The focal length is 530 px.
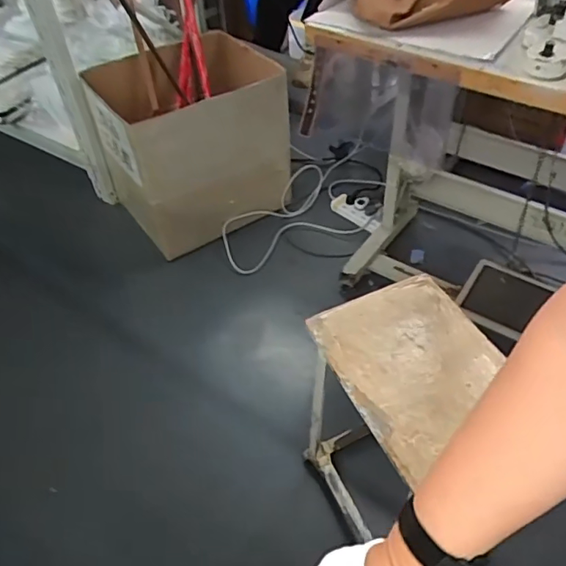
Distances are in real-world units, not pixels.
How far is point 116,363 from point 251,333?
1.199ft

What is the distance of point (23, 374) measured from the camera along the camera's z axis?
1.344 metres

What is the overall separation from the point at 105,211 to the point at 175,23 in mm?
702

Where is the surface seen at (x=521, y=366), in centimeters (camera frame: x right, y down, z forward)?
(14.6, 5.1, 32.3)

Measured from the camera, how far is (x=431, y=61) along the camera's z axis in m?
0.942

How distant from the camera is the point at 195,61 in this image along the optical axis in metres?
1.640

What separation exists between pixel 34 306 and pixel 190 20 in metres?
0.915

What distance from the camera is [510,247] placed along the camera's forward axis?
1568 millimetres

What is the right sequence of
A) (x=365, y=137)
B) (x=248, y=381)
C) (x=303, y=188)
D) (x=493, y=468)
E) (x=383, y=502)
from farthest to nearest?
1. (x=365, y=137)
2. (x=303, y=188)
3. (x=248, y=381)
4. (x=383, y=502)
5. (x=493, y=468)

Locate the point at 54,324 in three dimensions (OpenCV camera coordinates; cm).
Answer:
(-61.0, 11.0, 144.1)

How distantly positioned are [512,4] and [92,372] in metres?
1.290

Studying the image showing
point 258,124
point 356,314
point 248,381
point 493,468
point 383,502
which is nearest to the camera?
point 493,468

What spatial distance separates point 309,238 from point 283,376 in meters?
0.501

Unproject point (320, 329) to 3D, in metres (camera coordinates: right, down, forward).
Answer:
(0.063, 0.078, 0.892)

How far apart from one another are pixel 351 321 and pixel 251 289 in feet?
2.269

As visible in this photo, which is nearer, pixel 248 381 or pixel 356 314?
pixel 356 314

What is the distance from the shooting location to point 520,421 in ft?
1.047

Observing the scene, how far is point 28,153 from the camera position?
7.866 ft

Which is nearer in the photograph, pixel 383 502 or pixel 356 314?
pixel 356 314

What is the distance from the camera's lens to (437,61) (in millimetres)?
939

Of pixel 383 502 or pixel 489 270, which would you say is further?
pixel 489 270

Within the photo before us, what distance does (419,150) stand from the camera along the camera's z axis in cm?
154.1

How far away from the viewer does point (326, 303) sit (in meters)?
1.519
